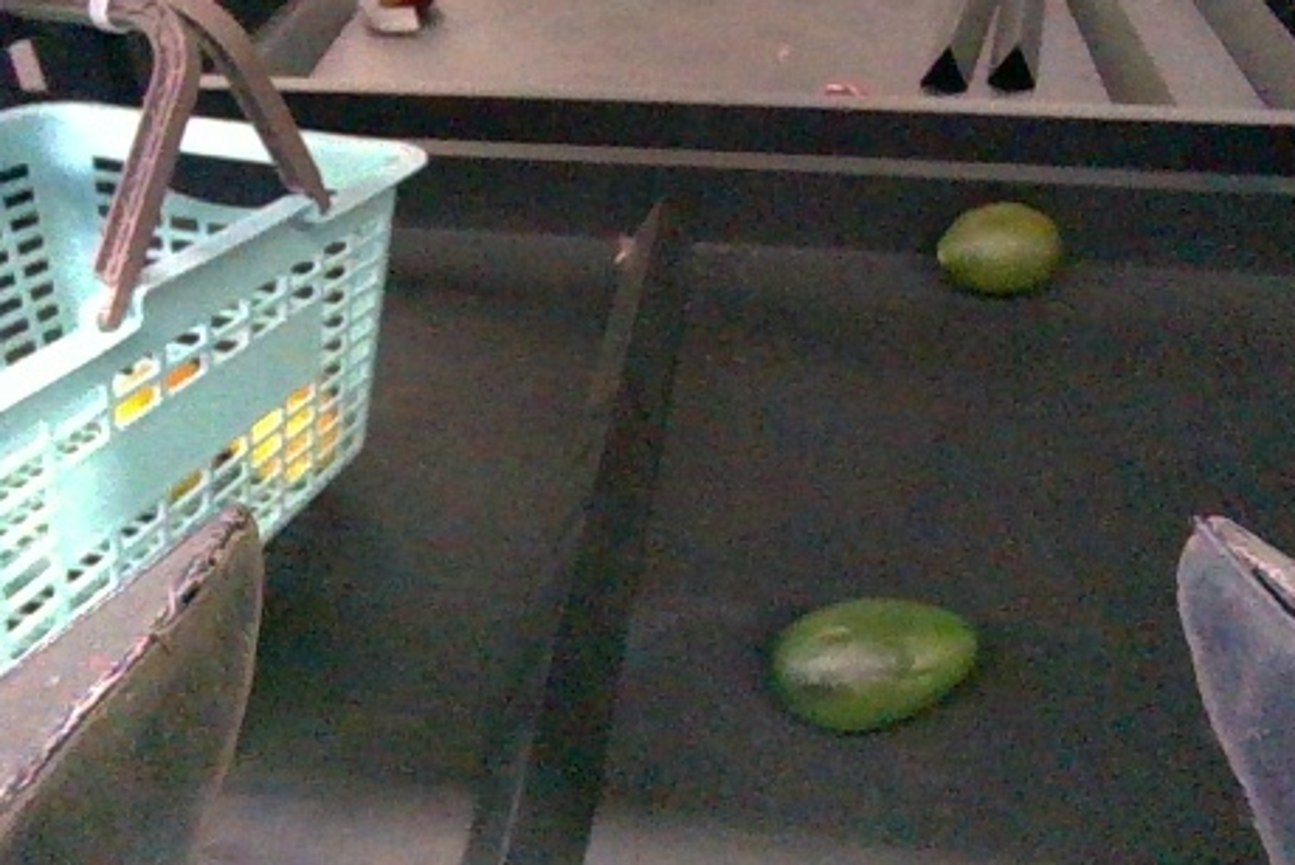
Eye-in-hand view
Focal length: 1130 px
[request] Determine whether the green fruit at (862, 666) is narrower than 3 cm. Write 1 for yes and 0 for no.
[reply] 0
[request] What's the biggest dimension of the green fruit at (862, 666)?
[reply] about 9.6 cm
[request] Camera-to-green fruit at (862, 666) range?
[reply] about 53.3 cm
